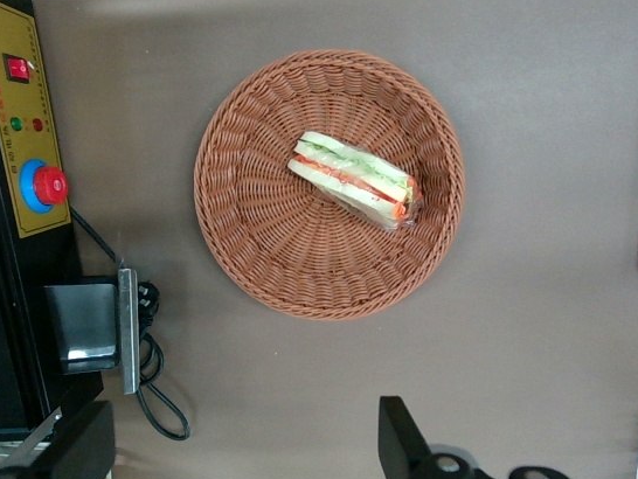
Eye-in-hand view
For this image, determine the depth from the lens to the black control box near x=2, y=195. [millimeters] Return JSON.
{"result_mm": 422}

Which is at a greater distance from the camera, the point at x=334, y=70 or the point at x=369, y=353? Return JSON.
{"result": "point at x=369, y=353"}

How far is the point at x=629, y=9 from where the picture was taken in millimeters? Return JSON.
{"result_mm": 502}

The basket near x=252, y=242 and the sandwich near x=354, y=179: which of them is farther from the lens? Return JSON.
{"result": "basket"}

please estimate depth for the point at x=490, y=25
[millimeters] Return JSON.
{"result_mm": 507}

